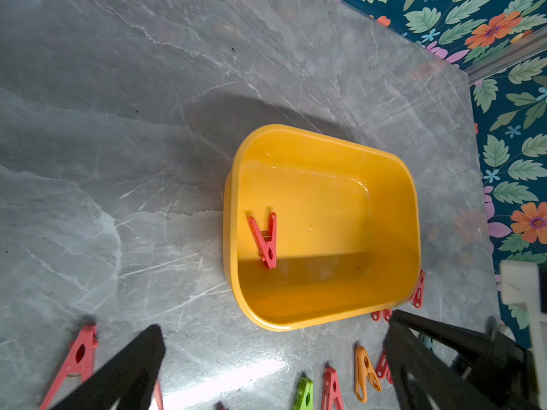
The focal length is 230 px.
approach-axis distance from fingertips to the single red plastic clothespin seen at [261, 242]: 13 cm
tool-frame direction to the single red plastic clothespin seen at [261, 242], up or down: Down
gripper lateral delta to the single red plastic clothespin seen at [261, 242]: Left by 2 cm
